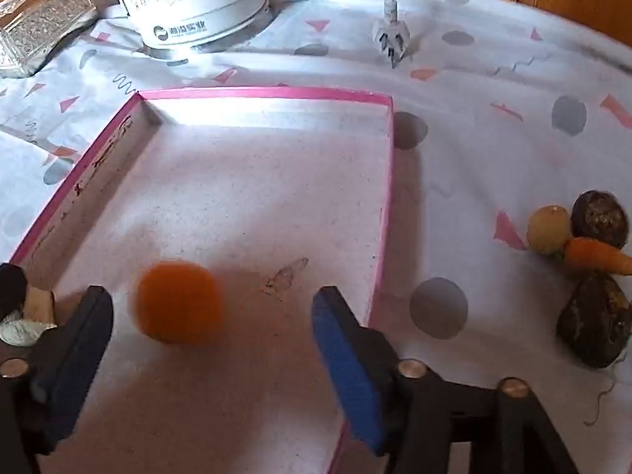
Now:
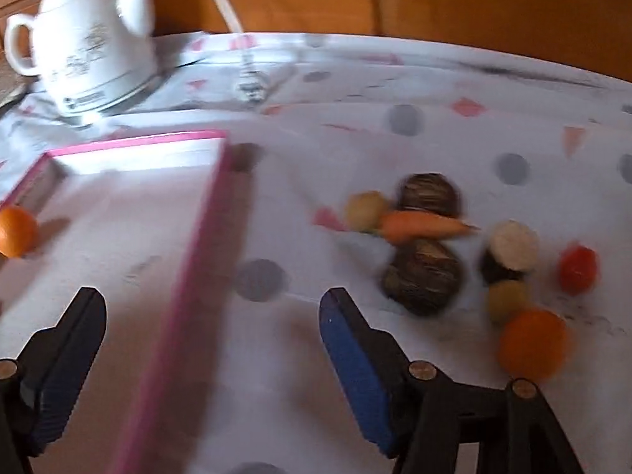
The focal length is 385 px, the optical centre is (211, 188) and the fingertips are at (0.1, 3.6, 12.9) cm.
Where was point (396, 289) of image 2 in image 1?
[575, 334]
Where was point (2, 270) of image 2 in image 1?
[81, 251]
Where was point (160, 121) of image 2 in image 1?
[281, 66]
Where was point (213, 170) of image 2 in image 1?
[385, 147]
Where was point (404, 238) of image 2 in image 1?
[588, 272]
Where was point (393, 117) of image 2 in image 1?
[556, 109]
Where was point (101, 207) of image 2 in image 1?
[214, 174]
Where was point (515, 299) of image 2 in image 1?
out of view
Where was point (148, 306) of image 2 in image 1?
[297, 328]
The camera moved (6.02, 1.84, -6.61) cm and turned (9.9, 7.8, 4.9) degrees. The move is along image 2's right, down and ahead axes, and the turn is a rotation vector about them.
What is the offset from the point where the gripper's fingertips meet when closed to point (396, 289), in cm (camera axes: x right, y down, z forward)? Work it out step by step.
In image 1: (575, 334)
Lens distortion: too large to triangulate
Depth: about 17.7 cm
Right of the camera: about 9.5 cm
Down from the camera: about 5.2 cm
Offset = (right, down, depth) - fingertips = (9.5, 5.2, 17.7) - (0.1, 3.6, 12.9) = (9.4, 1.6, 4.8) cm
Between the fingers? no
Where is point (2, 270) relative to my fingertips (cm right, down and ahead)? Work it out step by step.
In image 1: (81, 251)
Lens distortion: too large to triangulate
Depth: about 26.9 cm
Right of the camera: about -16.7 cm
Down from the camera: about 6.6 cm
Offset = (right, down, depth) - fingertips = (-16.7, 6.6, 26.9) - (0.1, 3.6, 12.9) = (-16.8, 3.0, 14.0) cm
Between the fingers? no
